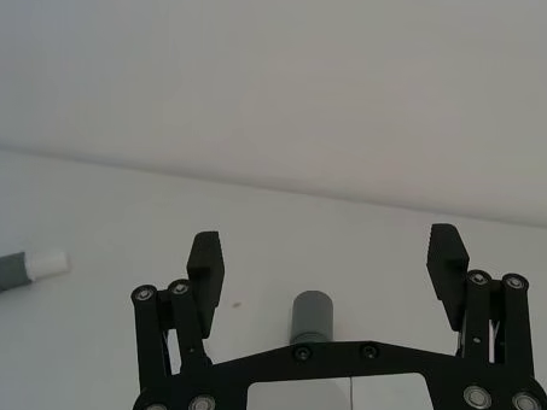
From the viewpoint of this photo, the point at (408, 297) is 36.3 cm away.
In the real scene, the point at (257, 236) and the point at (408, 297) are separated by 14.1 cm, point to point.
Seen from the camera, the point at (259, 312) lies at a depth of 35.4 cm.
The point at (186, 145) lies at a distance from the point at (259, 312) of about 21.5 cm.
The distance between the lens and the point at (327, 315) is 29.7 cm.
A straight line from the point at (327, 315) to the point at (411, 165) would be 20.1 cm long.
